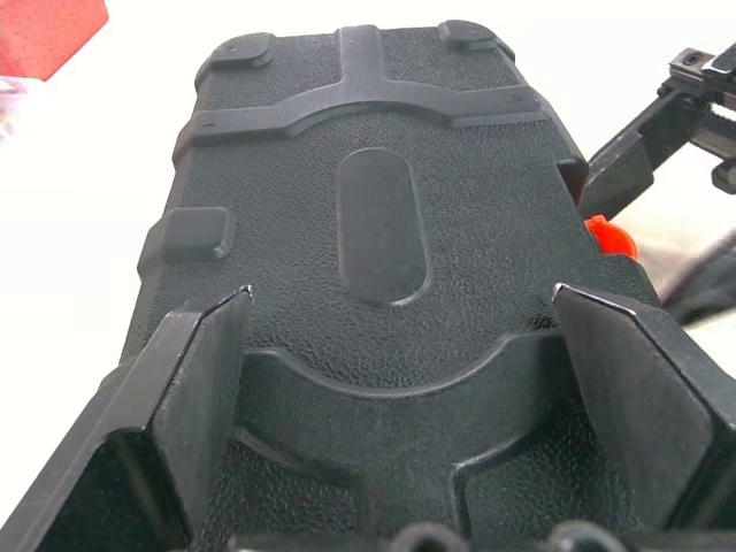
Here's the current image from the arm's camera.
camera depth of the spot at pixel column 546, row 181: 131 mm
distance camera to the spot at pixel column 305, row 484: 84 mm
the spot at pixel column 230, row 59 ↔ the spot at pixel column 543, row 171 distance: 125 mm
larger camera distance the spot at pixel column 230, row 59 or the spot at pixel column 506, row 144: the spot at pixel column 230, row 59
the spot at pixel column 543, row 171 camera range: 133 mm
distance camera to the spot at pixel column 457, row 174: 134 mm
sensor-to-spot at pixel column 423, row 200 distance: 128 mm
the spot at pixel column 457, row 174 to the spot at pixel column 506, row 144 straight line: 22 mm
